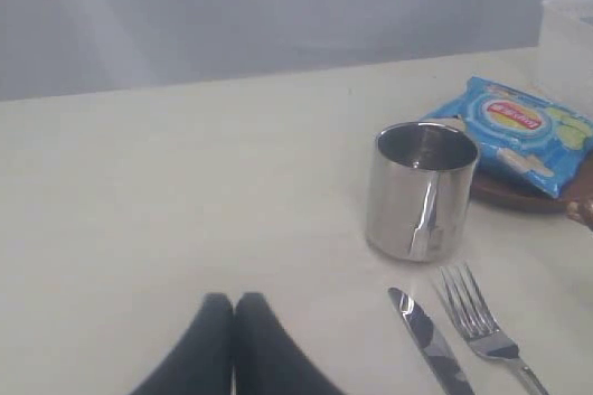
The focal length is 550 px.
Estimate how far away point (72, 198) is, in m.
0.469
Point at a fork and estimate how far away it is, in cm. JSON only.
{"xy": [464, 302], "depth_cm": 35.3}
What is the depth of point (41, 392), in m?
0.310
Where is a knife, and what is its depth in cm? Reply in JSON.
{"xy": [426, 336], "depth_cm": 33.3}
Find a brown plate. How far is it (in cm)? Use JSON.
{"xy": [499, 193], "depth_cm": 43.6}
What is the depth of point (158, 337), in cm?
33.9
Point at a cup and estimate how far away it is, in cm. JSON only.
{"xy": [422, 201], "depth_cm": 35.4}
